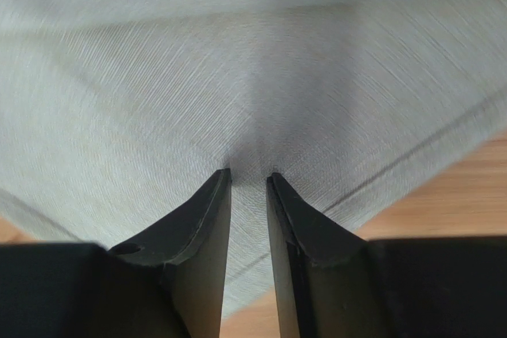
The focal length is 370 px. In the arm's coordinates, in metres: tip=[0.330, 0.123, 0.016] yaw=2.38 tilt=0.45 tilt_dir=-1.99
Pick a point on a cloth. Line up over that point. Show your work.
Cloth: pixel (123, 62)
Going straight down, the gripper lands at: (252, 174)
Gap right in the image ≈ -0.049 m
Gap up in the image ≈ 0.046 m
Image right, in the arm's axes = (cos(yaw), sin(yaw)) = (cos(2.38), sin(2.38)) = (-0.724, 0.690)
Image up, in the arm's axes = (-sin(yaw), cos(yaw)) = (-0.690, -0.724)
Move = gap right · image right + gap up · image up = -0.049 · (-0.724, 0.690) + 0.046 · (-0.690, -0.724) = (0.004, -0.067) m
Goal = tip + move = (0.330, 0.123) + (0.004, -0.067) = (0.334, 0.056) m
Distance to move = √(0.004² + (-0.067)²) = 0.067 m
Lined up to begin with (within 0.02 m)? 0.067 ≥ 0.02, so no
